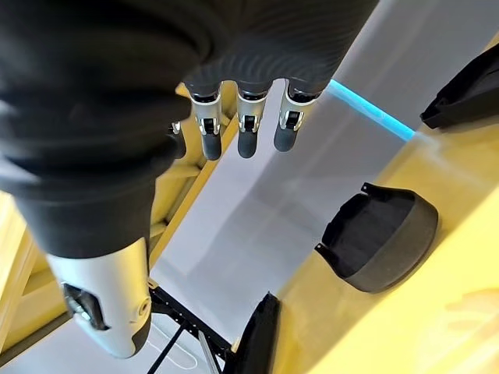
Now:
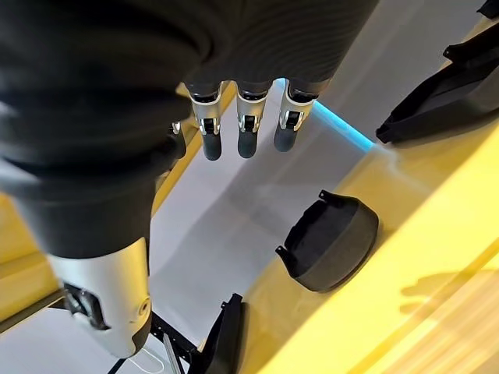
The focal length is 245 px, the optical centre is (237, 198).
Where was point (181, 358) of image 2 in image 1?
[217, 355]
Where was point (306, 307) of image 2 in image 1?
[354, 309]
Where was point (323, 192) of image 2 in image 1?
[366, 185]
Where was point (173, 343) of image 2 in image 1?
[208, 340]
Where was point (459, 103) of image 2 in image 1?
out of view
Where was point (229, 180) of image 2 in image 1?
[256, 177]
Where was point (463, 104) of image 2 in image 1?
out of view
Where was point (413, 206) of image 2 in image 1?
[477, 197]
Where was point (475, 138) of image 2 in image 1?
out of view
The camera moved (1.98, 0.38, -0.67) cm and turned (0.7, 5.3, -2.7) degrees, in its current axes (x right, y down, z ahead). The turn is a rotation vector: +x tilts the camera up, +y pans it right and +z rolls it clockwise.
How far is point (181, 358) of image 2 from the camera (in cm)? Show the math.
Same point in image 1: (217, 355)
Lens distortion: small
Without the rotation = (217, 355) rotated by (-0.7, -5.3, 2.7) degrees = (186, 360)
Disparity in x = 186 - 181 = 5 px, too small to triangulate
Estimated depth: about 63.1 cm
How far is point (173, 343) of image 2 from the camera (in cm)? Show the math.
Same point in image 1: (208, 340)
Lens distortion: small
Without the rotation = (208, 340) rotated by (-0.7, -5.3, 2.7) degrees = (177, 344)
Disparity in x = 177 - 173 = 4 px, too small to triangulate
Estimated depth: about 65.8 cm
